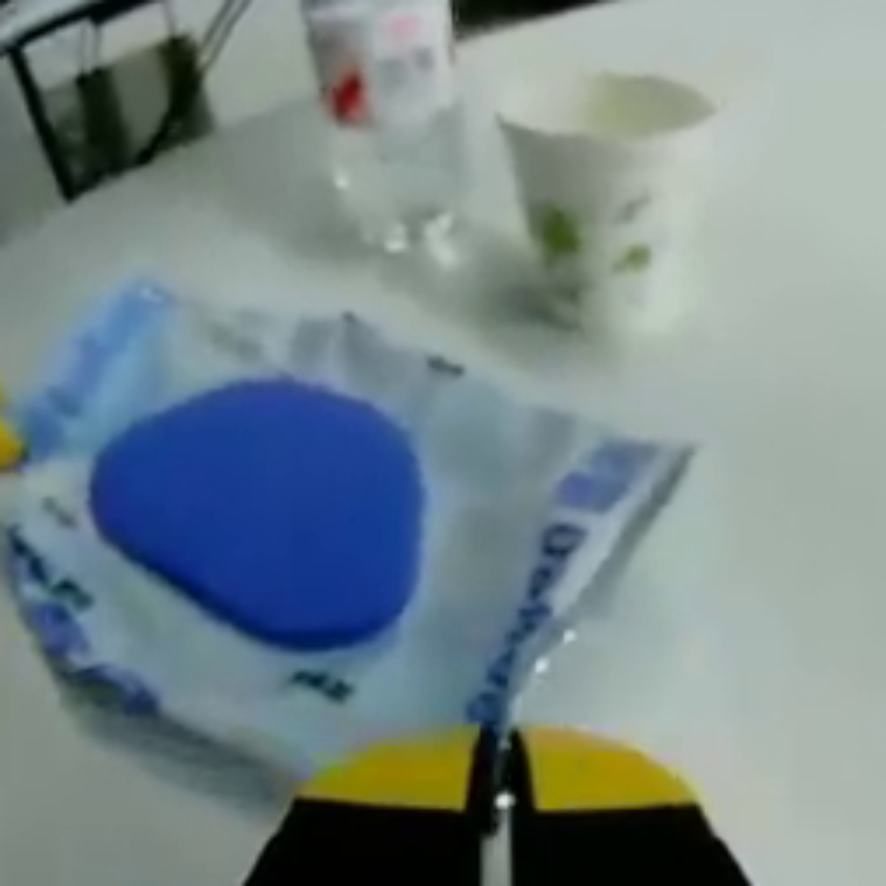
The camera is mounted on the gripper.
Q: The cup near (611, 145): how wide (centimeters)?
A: 5.9
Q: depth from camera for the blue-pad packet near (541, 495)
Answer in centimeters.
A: 17.7
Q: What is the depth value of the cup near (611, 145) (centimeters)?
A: 21.2
